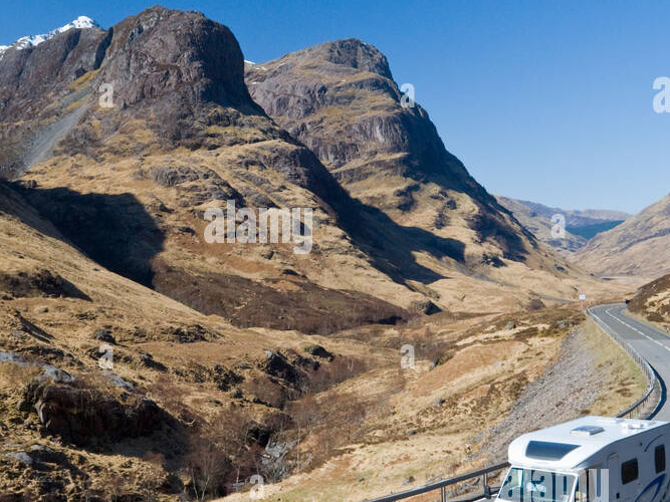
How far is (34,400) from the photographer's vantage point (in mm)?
34153

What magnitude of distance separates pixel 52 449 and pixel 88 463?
6.45 ft

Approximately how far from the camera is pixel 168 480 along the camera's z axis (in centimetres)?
3355

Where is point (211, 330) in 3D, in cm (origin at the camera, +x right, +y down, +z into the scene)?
(-1460, 938, 7653)

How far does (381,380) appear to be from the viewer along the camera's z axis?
59.3 metres

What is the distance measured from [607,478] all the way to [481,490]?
6.96 m

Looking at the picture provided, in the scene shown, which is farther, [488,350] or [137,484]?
[488,350]

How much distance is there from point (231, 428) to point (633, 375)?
24.4m

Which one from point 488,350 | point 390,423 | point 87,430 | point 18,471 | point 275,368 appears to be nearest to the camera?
point 18,471

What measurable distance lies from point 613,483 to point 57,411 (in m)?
28.3

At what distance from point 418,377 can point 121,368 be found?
24203mm

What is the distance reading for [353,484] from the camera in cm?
2946

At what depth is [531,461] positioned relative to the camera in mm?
15196

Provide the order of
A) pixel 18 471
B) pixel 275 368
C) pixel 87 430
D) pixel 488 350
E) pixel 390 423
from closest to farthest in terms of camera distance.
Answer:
pixel 18 471, pixel 87 430, pixel 390 423, pixel 488 350, pixel 275 368

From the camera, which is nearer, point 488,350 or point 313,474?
point 313,474

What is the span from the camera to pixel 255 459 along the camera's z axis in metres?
41.2

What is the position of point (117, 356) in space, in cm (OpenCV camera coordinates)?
(-1830, 889, 5381)

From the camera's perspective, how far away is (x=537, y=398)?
1530 inches

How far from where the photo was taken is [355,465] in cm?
3320

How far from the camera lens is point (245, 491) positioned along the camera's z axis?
3187 cm

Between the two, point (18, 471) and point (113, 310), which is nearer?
point (18, 471)

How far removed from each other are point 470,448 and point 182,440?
58.0 feet

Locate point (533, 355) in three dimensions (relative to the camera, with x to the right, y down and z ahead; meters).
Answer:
(14.94, 8.11, 52.91)
